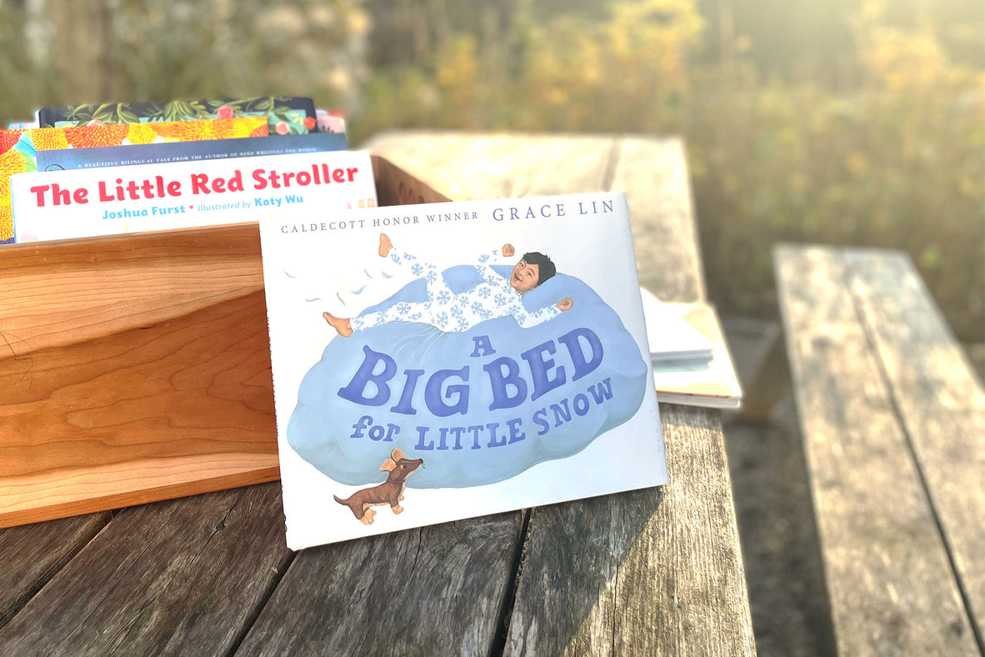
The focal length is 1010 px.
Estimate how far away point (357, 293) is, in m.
0.70
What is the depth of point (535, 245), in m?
0.73
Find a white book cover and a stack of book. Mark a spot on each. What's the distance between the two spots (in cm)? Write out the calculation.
White book cover: at (457, 362), depth ≈ 71.3 cm
Stack of book: at (166, 167), depth ≈ 78.5 cm
Offset across the image ≈ 26.7 cm
Depth offset = 78.5 - 71.3 = 7.2 cm
Total distance = √(offset across the image² + depth offset²) = √(26.7² + 7.2²) = 27.7 cm
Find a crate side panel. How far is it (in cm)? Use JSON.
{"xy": [67, 291], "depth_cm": 67.8}
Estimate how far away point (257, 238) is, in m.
0.70
